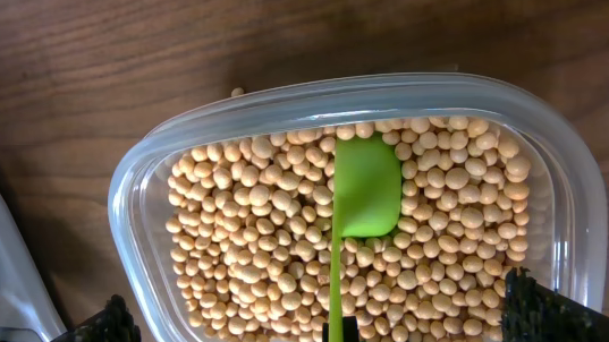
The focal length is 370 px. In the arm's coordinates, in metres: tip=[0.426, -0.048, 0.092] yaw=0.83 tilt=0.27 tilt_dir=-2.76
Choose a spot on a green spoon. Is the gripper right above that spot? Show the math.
Green spoon: at (366, 202)
Spot straight below the gripper: (339, 240)
Error right in the image ≈ 0.009 m
Error up in the image ≈ 0.018 m
Image right, in the arm's axes = (cos(yaw), sin(yaw)) = (cos(0.83), sin(0.83)) = (0.675, 0.738)
Image up, in the arm's axes = (-sin(yaw), cos(yaw)) = (-0.738, 0.675)
Move = error right · image right + error up · image up = 0.009 · (0.675, 0.738) + 0.018 · (-0.738, 0.675) = (-0.007, 0.019) m
Goal = tip + move = (0.426, -0.048) + (-0.007, 0.019) = (0.419, -0.029) m
Length of the move = √((-0.007)² + 0.019²) = 0.02025 m
Lined up (within 0.02 m)? 0.02025 ≥ 0.02, so no
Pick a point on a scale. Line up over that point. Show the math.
Scale: at (0, 309)
Spot straight below the gripper: (339, 240)
Error right in the image ≈ -0.251 m
Error up in the image ≈ -0.105 m
Image right, in the arm's axes = (cos(yaw), sin(yaw)) = (cos(0.83), sin(0.83)) = (0.675, 0.738)
Image up, in the arm's axes = (-sin(yaw), cos(yaw)) = (-0.738, 0.675)
Move = error right · image right + error up · image up = -0.251 · (0.675, 0.738) + (-0.105) · (-0.738, 0.675) = (-0.092, -0.256) m
Goal = tip + move = (0.426, -0.048) + (-0.092, -0.256) = (0.334, -0.304) m
Length of the move = √((-0.092)² + (-0.256)²) = 0.272 m
Already lined up (within 0.02 m)? 0.272 ≥ 0.02, so no
